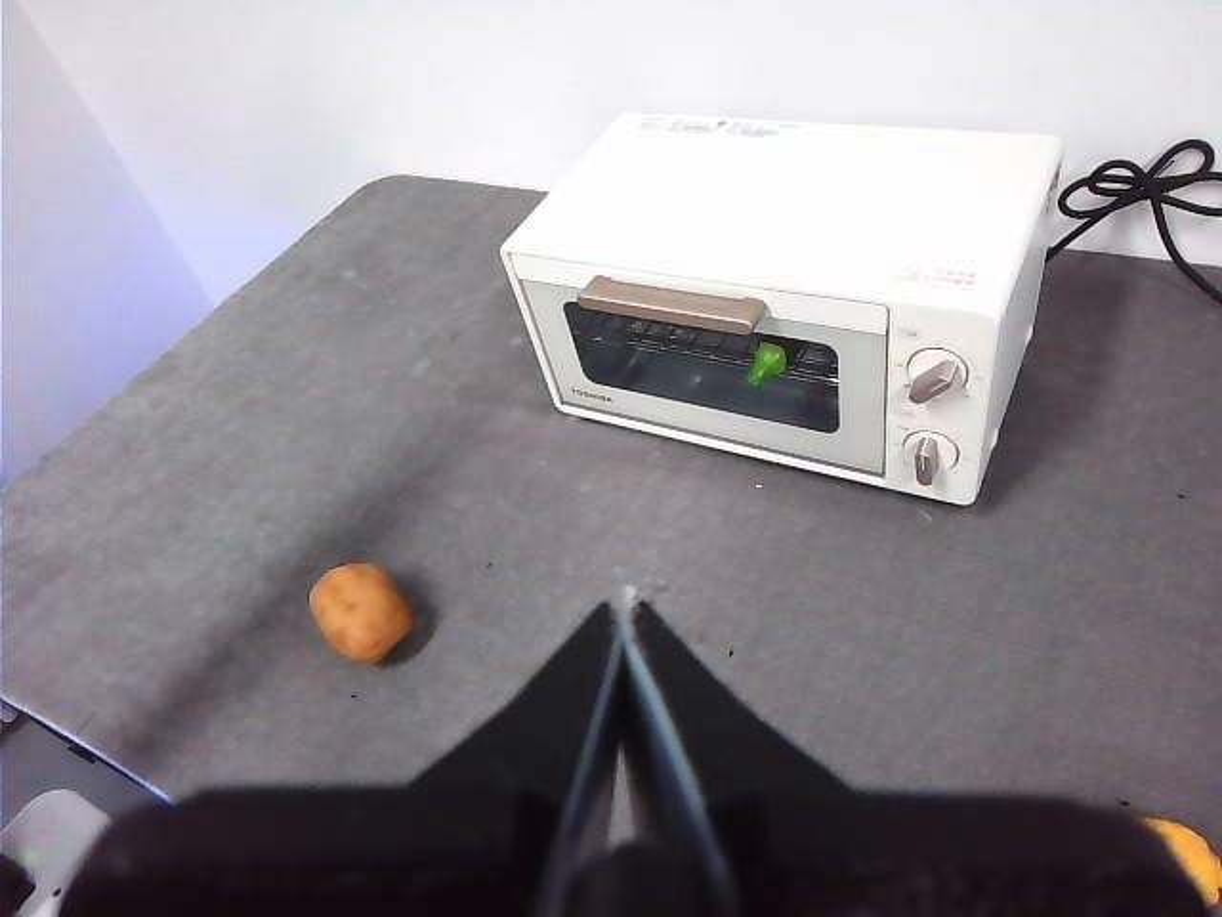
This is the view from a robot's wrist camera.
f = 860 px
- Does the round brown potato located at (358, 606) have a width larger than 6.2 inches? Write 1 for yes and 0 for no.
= 0
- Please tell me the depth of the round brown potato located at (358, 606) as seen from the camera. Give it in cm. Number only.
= 62.8
